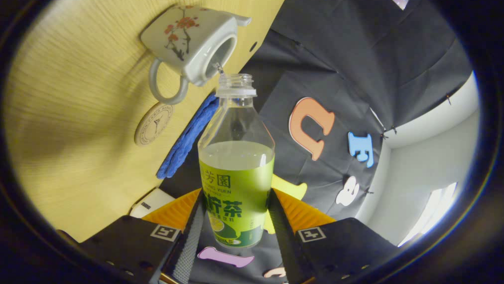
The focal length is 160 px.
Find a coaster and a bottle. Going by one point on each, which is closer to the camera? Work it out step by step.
Coaster: pixel (153, 122), depth ~ 24.6 cm
Bottle: pixel (235, 147), depth ~ 10.5 cm
Compare the depths: 10.5 < 24.6
Closer: bottle
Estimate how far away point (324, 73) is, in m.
0.975
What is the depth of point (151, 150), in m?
0.323
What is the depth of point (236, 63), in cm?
56.9
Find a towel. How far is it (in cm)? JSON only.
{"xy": [180, 149], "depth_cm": 47.6}
